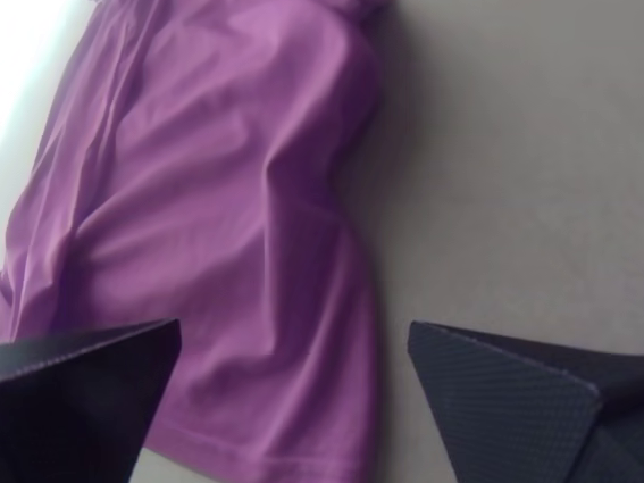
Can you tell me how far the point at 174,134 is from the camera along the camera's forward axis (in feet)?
0.677

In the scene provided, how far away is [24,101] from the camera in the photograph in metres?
0.357

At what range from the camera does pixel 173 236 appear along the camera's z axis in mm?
189

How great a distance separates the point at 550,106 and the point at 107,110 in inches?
11.23

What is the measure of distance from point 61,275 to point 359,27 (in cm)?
23.5

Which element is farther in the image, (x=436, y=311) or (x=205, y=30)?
(x=205, y=30)

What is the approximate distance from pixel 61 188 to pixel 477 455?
0.991 feet

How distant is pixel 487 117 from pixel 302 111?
8.2cm

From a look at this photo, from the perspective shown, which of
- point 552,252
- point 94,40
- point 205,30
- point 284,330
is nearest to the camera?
point 552,252

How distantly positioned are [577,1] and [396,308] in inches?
7.36

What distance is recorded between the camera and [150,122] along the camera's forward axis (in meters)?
0.221

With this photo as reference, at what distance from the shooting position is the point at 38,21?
1.405 ft

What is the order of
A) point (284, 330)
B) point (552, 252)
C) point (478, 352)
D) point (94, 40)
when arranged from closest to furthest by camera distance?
point (478, 352), point (552, 252), point (284, 330), point (94, 40)

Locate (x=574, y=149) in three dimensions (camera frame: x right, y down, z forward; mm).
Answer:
(109, -38, 140)

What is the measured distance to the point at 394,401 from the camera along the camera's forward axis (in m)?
0.149

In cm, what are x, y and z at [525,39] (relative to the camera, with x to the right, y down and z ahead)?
(10.2, -9.7, 15.5)

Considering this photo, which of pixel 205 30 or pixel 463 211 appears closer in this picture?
pixel 463 211

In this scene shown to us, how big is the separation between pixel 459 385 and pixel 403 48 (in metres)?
0.162

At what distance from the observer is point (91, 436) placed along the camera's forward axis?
0.059m

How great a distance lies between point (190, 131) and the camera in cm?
20.3

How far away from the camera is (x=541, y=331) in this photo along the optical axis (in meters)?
0.133

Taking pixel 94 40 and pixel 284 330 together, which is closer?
pixel 284 330

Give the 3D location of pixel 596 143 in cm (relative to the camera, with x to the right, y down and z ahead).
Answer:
(12.0, -4.1, 13.6)
